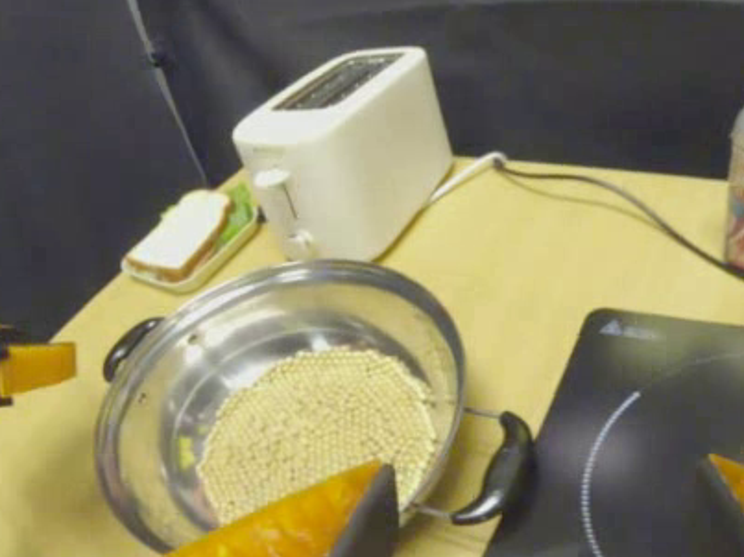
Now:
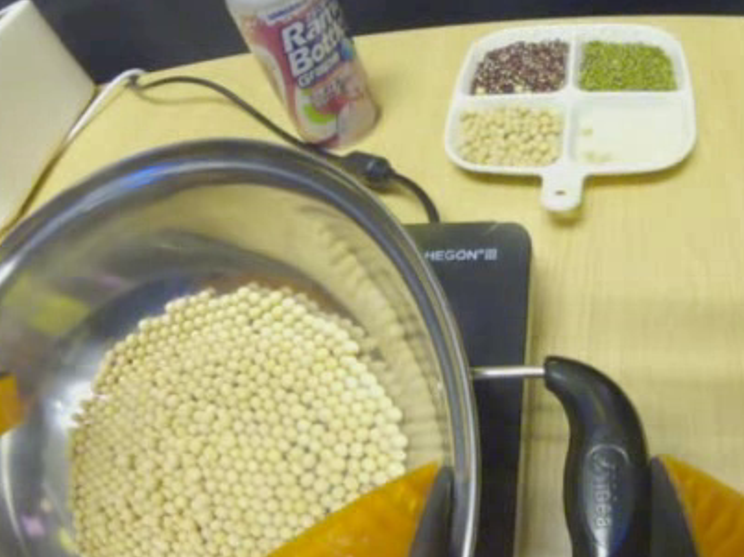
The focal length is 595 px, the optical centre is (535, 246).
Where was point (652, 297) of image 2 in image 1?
out of view
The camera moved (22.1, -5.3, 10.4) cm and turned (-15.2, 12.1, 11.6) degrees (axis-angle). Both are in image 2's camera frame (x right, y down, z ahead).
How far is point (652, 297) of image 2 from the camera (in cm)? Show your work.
Match in image 1: out of view, so can't triangulate
Estimated depth ≈ 29.0 cm
